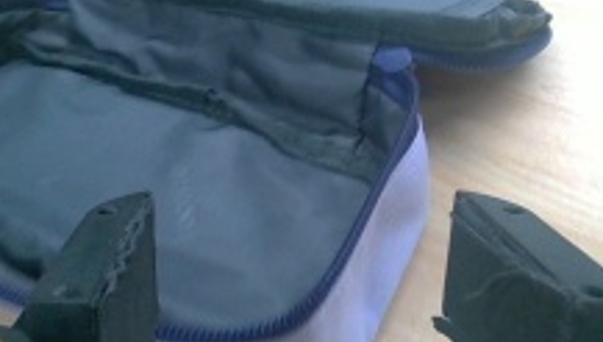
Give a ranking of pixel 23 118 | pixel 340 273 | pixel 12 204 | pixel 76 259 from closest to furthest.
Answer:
pixel 76 259, pixel 340 273, pixel 12 204, pixel 23 118

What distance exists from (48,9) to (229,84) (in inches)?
3.94

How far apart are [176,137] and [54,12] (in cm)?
10.0

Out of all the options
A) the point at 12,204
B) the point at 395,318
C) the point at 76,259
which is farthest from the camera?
the point at 12,204

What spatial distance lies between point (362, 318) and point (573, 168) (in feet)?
0.350

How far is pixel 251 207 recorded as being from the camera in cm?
20.1

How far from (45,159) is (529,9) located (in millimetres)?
200

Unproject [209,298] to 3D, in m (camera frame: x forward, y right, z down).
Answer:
(0.173, -0.027, 0.037)

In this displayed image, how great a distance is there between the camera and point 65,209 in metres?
0.204

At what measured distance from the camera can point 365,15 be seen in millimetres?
208

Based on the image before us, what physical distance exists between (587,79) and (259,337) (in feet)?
0.615

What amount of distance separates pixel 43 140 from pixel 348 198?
12.3 cm

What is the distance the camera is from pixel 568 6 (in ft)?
0.951

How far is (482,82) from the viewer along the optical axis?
0.254 metres

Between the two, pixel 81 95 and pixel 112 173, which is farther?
pixel 81 95

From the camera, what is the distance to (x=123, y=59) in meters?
0.261

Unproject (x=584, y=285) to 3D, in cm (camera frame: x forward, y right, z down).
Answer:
(7.4, 3.4, 1.4)

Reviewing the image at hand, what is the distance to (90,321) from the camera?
0.067m

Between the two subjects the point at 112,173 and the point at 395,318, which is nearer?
the point at 395,318

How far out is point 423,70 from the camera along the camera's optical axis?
262mm

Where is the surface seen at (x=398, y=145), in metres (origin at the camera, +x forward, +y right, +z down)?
(0.171, 0.026, -0.007)

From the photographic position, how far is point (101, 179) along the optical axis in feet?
0.706

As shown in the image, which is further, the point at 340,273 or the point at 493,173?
the point at 493,173
